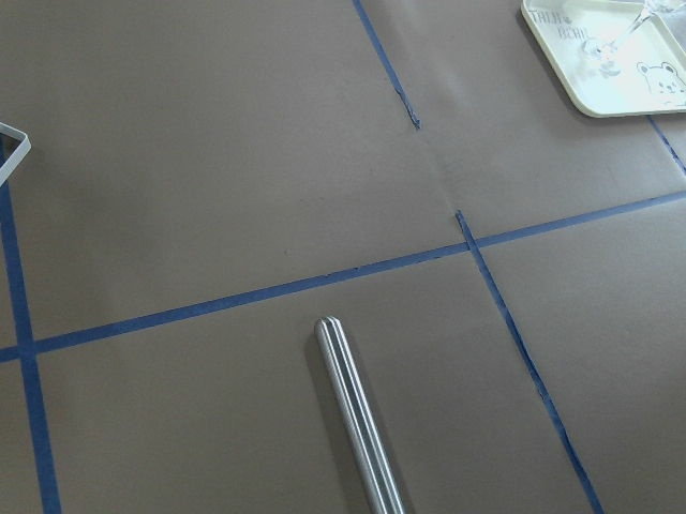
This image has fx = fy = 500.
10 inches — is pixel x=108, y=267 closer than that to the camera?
No

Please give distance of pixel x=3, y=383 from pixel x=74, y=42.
Roughly 12.5 inches.

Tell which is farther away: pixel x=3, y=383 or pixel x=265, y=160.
Probably pixel x=265, y=160.

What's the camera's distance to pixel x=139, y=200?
Looks like 16.6 inches.

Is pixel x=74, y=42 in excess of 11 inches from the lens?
Yes

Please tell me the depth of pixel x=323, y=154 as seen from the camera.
Approximately 19.8 inches.

